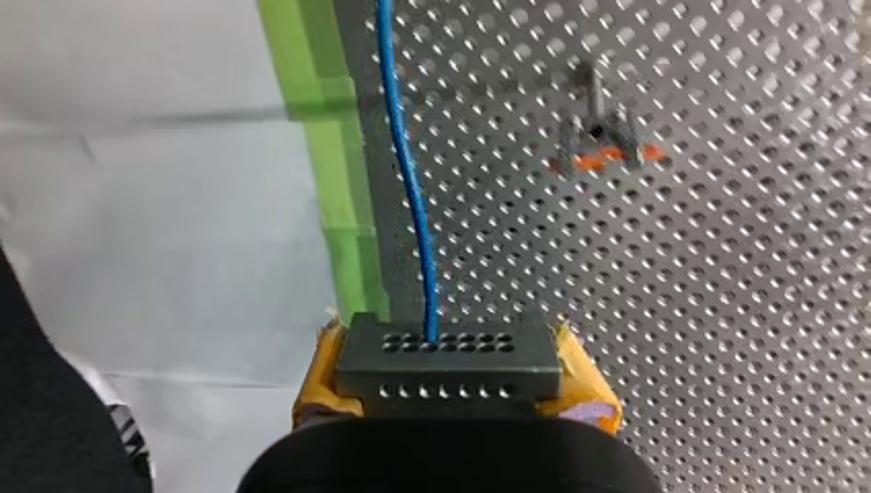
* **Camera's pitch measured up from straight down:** 29 degrees
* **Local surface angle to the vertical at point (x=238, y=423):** 87 degrees
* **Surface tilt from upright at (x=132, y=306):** 87 degrees
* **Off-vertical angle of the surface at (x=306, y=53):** 90 degrees
